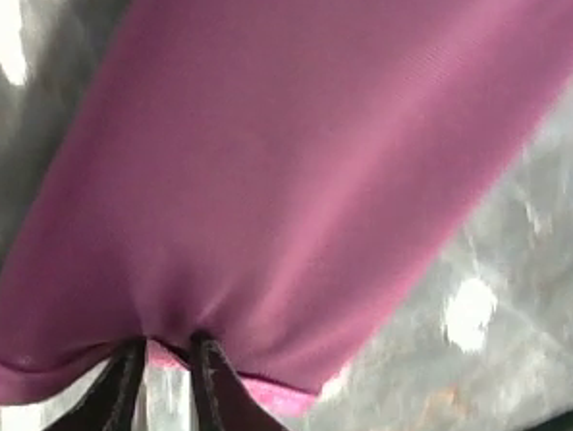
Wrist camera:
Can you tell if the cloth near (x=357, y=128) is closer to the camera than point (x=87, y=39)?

No

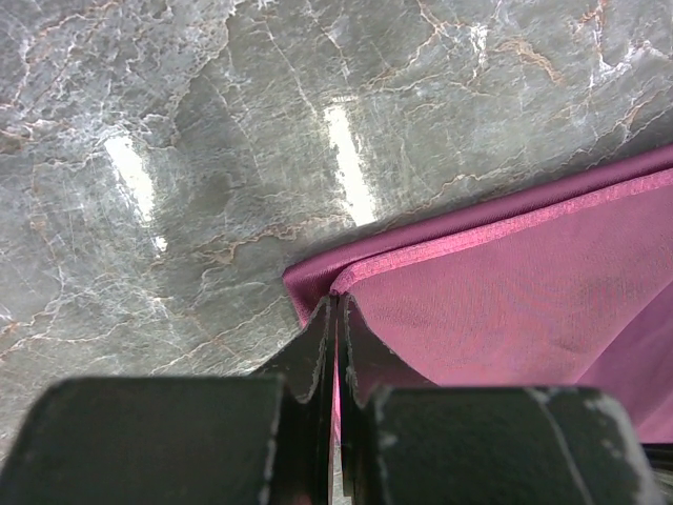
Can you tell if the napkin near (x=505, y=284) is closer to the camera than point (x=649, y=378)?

Yes

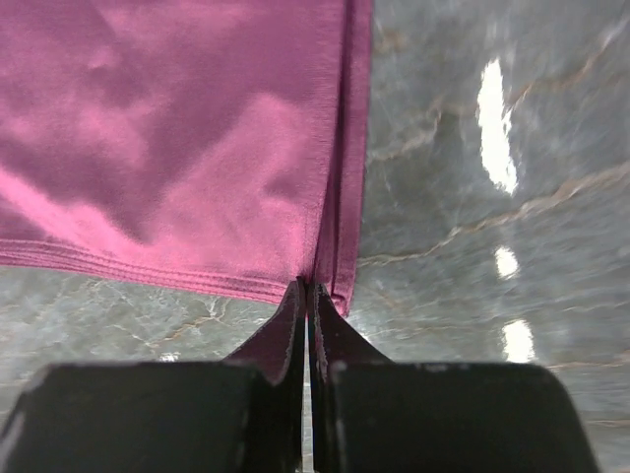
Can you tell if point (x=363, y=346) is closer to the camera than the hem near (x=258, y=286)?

Yes

